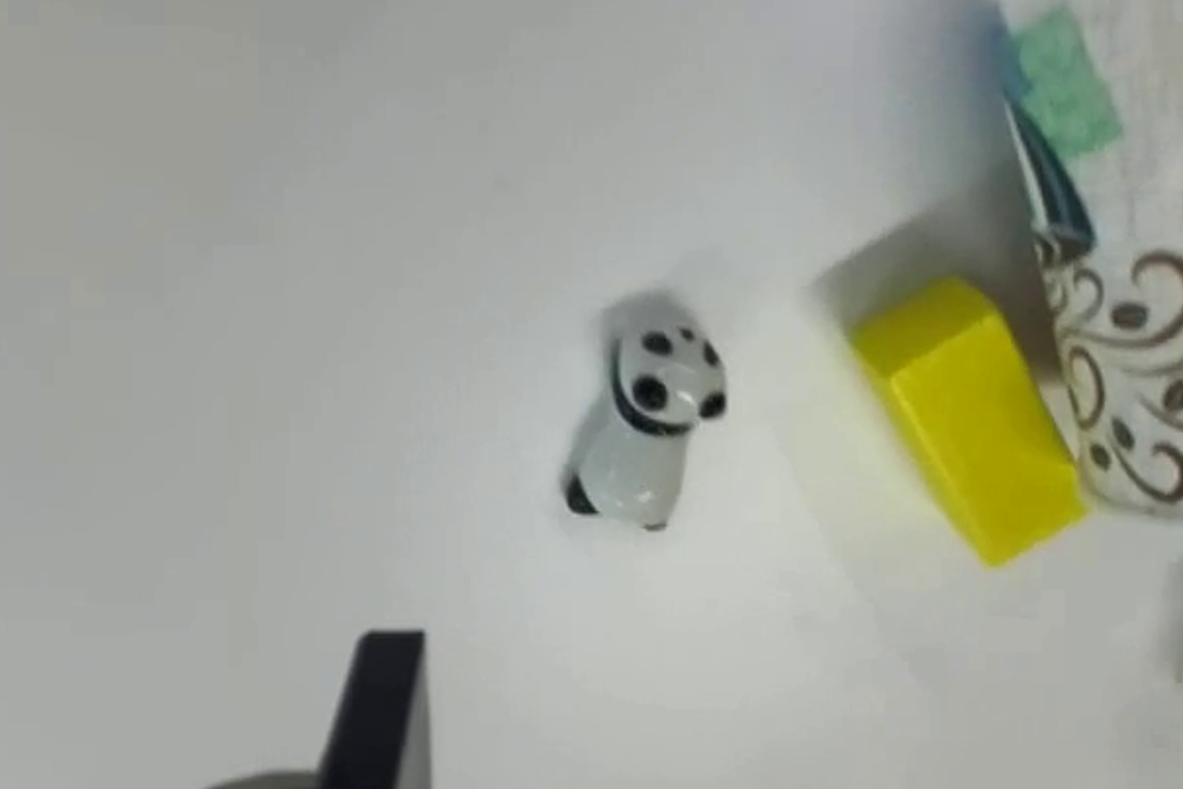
Quick check: width of the yellow block at pixel x=937, y=349 (cm)? 3.1
What length does the yellow block at pixel x=937, y=349 have (cm)? 6.5
Measure the small white toy panda at pixel x=666, y=365 to the yellow block at pixel x=937, y=349, straight line. I need it in cm. 6.3
